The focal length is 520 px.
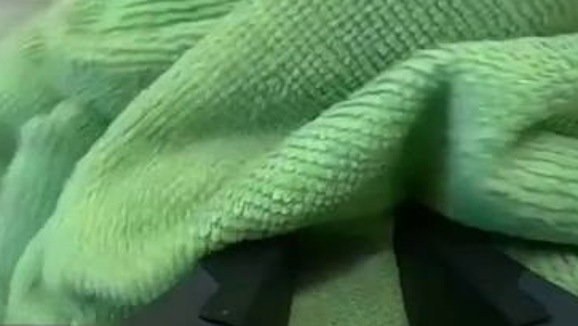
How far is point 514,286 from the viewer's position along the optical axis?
7.0 cm

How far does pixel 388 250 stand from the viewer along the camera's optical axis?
3.93 inches

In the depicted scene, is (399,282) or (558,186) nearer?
(558,186)

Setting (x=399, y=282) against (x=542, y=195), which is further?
(x=399, y=282)

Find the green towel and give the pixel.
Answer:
[339,221]

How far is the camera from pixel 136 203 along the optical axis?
3.43 inches

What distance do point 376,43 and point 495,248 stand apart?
38 millimetres

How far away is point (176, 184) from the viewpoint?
0.087 meters

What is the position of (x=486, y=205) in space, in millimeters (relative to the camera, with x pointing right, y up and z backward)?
(30, -6, -79)

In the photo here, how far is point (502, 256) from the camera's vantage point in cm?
7.9

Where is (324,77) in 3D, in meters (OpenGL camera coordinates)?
(0.006, 0.014, -0.086)

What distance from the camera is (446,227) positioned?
0.092 metres

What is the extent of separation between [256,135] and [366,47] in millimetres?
24

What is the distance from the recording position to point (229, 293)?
2.66 inches

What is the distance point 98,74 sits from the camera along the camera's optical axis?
3.96 inches
